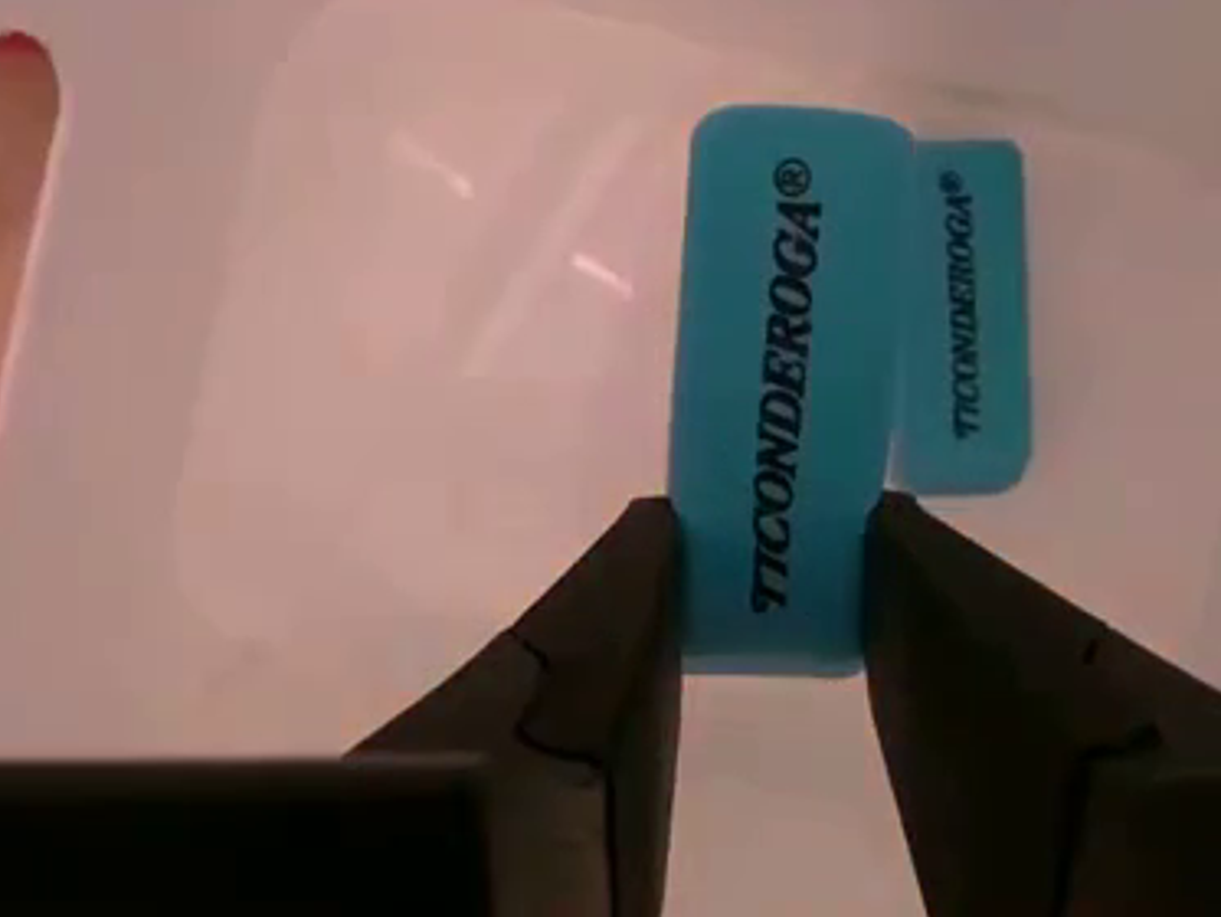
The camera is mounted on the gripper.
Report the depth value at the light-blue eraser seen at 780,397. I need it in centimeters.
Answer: About 9.9 centimeters
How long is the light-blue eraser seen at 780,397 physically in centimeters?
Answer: About 5.3 centimeters
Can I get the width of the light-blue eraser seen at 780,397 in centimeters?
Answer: About 2.0 centimeters
